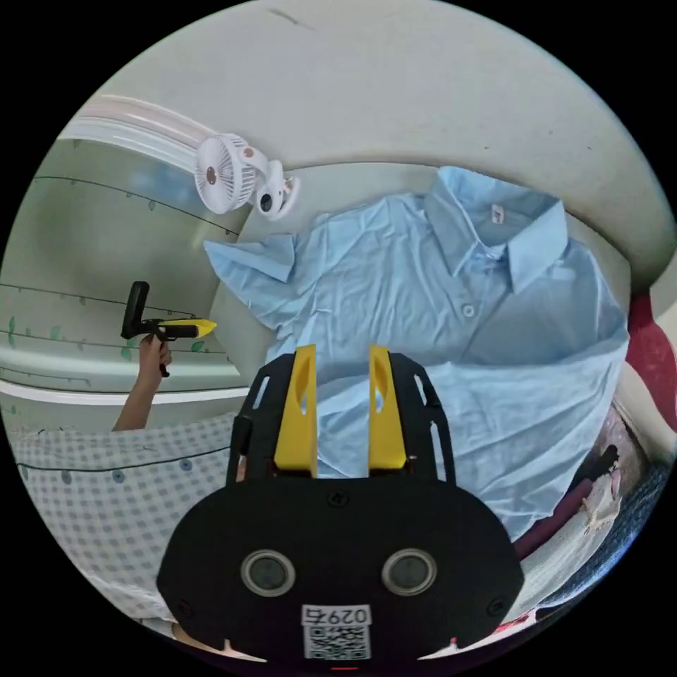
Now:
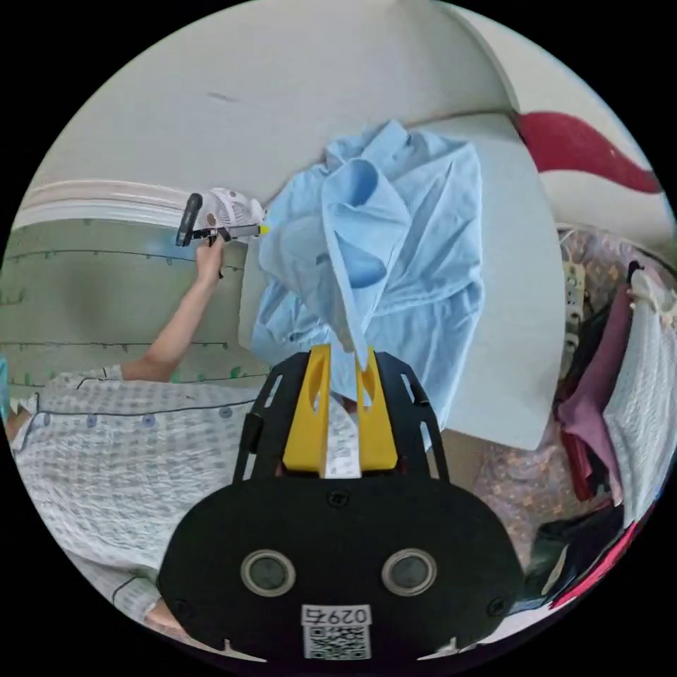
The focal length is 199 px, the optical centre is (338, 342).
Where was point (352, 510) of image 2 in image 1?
on the gripper
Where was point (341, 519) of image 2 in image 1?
on the gripper
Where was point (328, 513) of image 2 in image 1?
on the gripper
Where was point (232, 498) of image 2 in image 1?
on the gripper
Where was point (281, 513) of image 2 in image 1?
on the gripper
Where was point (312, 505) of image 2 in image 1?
on the gripper
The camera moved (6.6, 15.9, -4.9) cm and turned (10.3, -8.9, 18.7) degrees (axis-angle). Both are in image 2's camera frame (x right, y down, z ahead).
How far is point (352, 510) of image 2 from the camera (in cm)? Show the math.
In image 1: it moves with the camera, so can't triangulate
Estimated depth ~ 4.1 cm
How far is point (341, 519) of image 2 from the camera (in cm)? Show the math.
In image 1: it moves with the camera, so can't triangulate
Estimated depth ~ 3.9 cm
